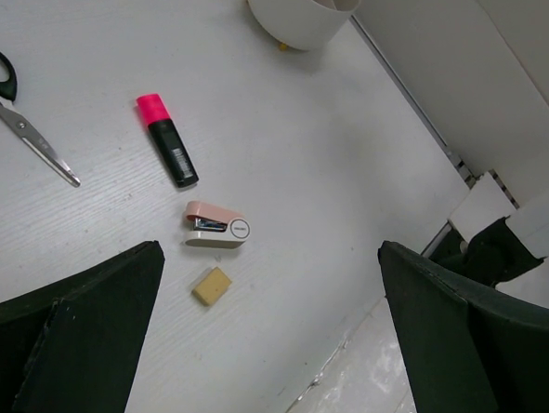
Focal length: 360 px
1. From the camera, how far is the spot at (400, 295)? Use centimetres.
12.4cm
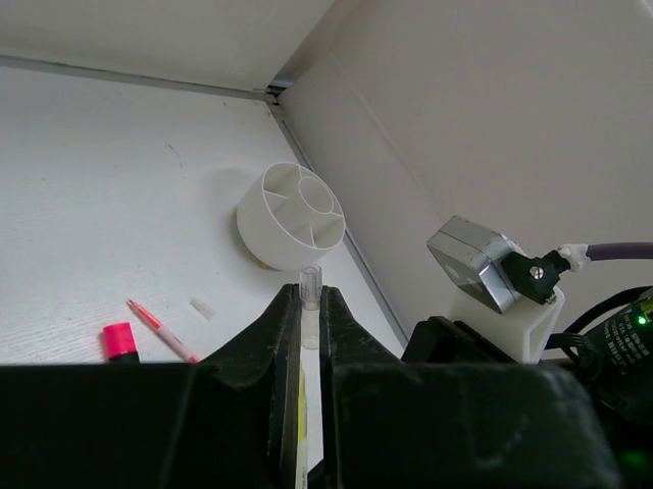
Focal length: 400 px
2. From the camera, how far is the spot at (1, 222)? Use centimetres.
39.5cm
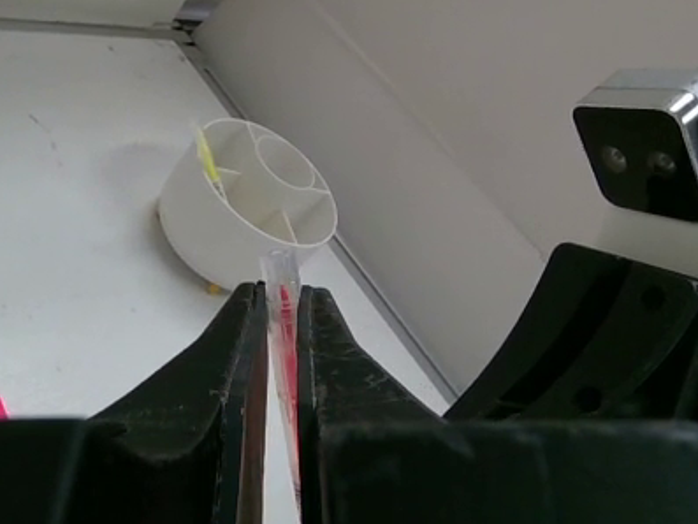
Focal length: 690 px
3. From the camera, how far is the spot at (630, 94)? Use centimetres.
21.1cm
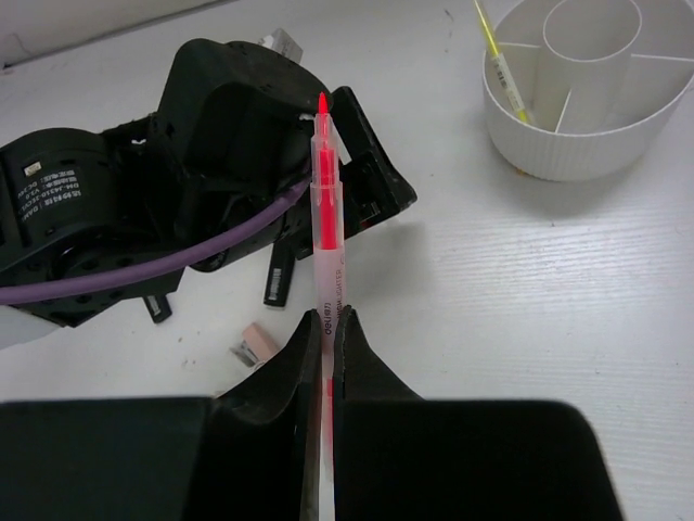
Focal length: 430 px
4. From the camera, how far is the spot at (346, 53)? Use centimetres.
51.8cm
